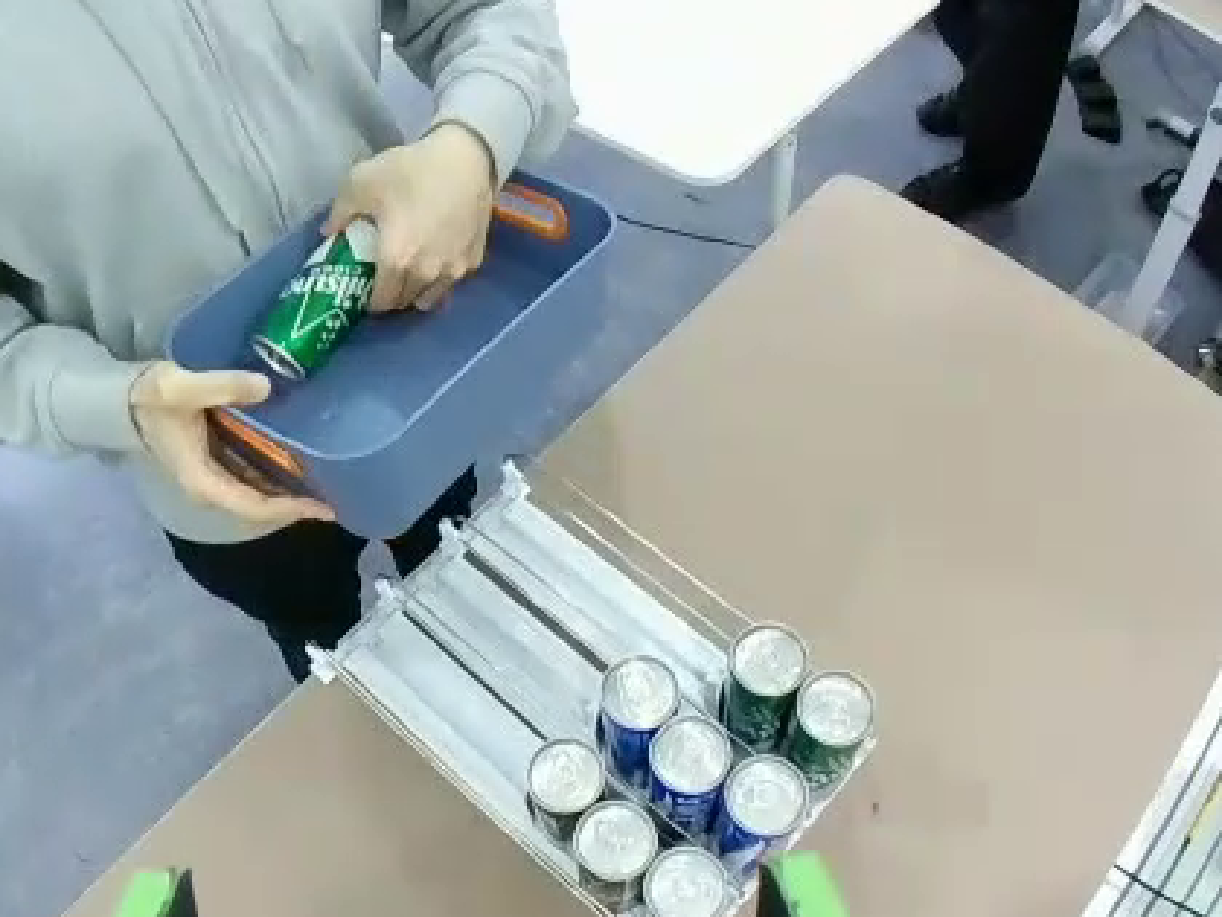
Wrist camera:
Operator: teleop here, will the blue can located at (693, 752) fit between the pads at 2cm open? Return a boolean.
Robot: False
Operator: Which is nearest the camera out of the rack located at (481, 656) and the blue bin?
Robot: Closer: the blue bin
